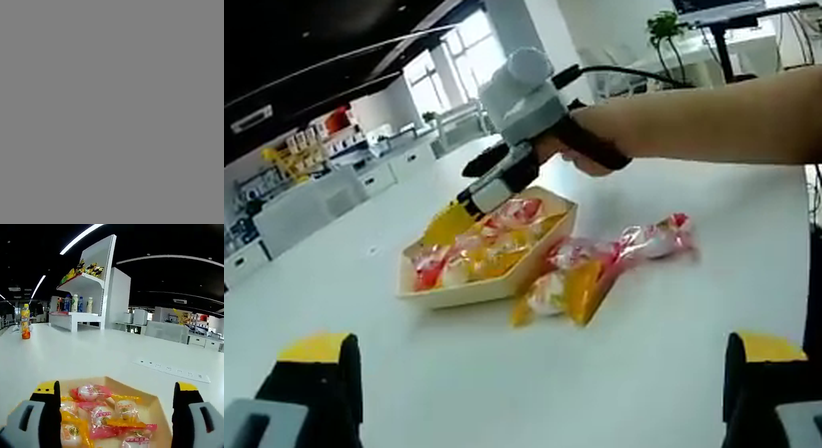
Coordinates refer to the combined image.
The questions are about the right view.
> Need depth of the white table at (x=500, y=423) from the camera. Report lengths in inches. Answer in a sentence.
The z-distance from the camera to the white table at (x=500, y=423) is 7.1 inches.
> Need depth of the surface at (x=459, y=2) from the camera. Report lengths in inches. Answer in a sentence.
The z-distance from the camera to the surface at (x=459, y=2) is 173.3 inches.
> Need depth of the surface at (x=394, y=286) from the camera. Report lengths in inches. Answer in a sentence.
The z-distance from the camera to the surface at (x=394, y=286) is 16.0 inches.
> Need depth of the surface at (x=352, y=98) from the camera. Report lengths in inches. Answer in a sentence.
The z-distance from the camera to the surface at (x=352, y=98) is 226.0 inches.
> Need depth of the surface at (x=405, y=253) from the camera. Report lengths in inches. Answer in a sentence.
The z-distance from the camera to the surface at (x=405, y=253) is 15.8 inches.
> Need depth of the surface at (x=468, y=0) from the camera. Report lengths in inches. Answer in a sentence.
The z-distance from the camera to the surface at (x=468, y=0) is 179.1 inches.
